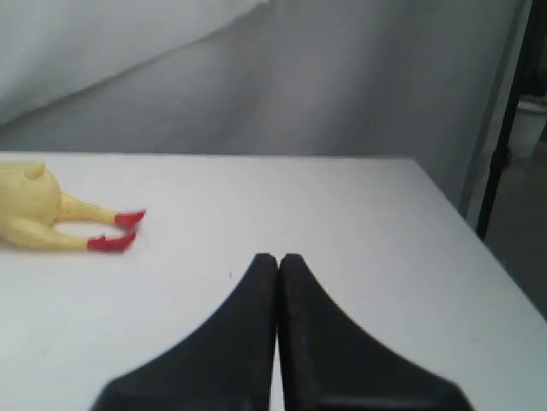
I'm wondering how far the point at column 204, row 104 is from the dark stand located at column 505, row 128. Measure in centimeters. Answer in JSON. {"result_cm": 58.4}
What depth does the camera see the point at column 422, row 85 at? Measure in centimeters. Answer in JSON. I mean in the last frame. {"result_cm": 81.9}
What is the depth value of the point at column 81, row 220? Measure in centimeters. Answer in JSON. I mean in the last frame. {"result_cm": 50.7}
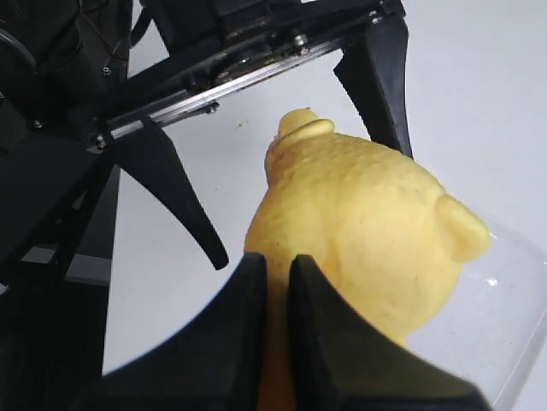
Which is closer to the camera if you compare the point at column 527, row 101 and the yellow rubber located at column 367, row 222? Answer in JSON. {"result": "yellow rubber located at column 367, row 222"}
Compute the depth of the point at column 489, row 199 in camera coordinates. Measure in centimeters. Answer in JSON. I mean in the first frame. {"result_cm": 87.0}
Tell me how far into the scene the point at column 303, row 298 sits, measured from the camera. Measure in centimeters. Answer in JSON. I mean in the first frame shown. {"result_cm": 9.0}
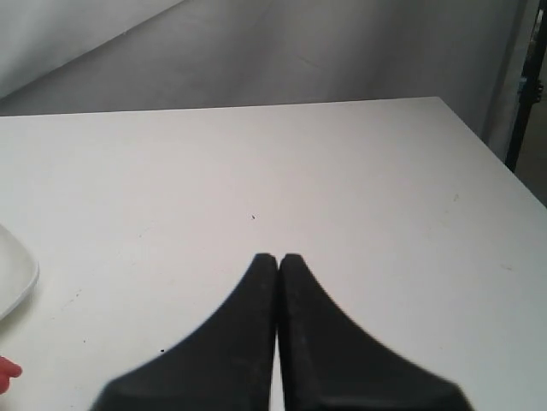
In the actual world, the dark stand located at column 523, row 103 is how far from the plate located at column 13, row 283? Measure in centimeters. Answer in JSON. {"result_cm": 84.9}
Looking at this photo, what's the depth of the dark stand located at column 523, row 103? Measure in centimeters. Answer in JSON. {"result_cm": 79.5}
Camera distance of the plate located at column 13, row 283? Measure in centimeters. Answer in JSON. {"result_cm": 35.3}
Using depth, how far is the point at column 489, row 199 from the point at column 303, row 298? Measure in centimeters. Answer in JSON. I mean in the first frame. {"result_cm": 89.4}
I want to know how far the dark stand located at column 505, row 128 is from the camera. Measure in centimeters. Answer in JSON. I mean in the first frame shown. {"result_cm": 80.9}
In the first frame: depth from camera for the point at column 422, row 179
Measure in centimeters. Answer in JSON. {"result_cm": 64.5}
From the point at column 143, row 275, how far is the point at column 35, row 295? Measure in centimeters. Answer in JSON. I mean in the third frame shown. {"result_cm": 8.6}
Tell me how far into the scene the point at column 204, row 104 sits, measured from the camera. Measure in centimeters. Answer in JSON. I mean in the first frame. {"result_cm": 85.2}
